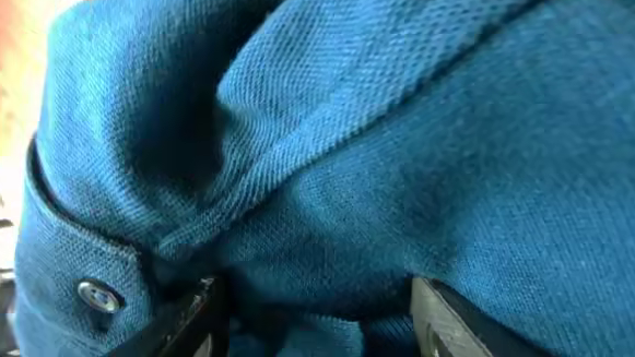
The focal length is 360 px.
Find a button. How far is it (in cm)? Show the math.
Location: (97, 294)
Edge pixels: (78, 287), (120, 308)
Size in pixels = √((120 - 78)² + (308 - 287)²) = 47 px
Actual size ≈ 1.2 cm
Depth = focal length · actual size / size in pixels = 360 · 1.2 / 47 = 9.2 cm
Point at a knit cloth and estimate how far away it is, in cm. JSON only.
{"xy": [422, 128], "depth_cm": 6.6}
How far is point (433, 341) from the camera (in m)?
0.081
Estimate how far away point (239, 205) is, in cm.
7.8
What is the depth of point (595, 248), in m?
0.063
